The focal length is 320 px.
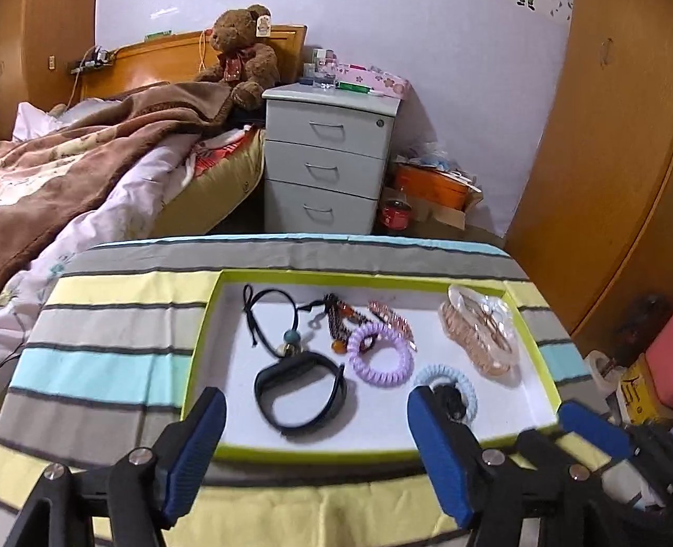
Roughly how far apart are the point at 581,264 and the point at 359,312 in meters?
0.766

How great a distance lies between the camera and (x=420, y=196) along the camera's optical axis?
1184 mm

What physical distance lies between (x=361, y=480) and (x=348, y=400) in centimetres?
6.1

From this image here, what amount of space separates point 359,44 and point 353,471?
1.432 meters

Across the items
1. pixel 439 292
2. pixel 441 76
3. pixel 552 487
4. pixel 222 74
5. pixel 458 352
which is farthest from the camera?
pixel 441 76

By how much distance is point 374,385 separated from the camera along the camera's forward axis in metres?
0.231

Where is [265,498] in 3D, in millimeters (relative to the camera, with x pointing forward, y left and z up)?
(156, 42, -135)

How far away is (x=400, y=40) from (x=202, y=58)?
2.920 ft

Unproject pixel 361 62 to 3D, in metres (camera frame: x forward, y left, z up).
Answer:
(1.144, -0.117, 0.891)

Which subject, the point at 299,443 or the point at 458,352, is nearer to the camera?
the point at 299,443

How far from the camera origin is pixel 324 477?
17.3 cm

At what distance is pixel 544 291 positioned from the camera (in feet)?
2.915

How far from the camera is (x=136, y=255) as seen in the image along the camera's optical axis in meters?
0.313

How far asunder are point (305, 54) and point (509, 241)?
1.214 meters

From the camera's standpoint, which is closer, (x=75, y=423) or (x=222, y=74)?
(x=75, y=423)

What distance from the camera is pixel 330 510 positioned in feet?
0.514

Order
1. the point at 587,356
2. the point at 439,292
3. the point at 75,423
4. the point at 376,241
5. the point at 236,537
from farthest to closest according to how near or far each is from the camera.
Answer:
the point at 587,356, the point at 376,241, the point at 439,292, the point at 75,423, the point at 236,537

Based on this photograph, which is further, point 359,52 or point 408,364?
point 359,52

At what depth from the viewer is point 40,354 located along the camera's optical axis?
19.2 centimetres

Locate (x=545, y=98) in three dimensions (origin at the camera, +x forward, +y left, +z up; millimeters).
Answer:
(1005, -894, 768)

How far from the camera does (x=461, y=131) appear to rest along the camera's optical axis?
1.211 meters

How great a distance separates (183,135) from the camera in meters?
0.766

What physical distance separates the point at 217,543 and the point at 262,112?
3.662ft
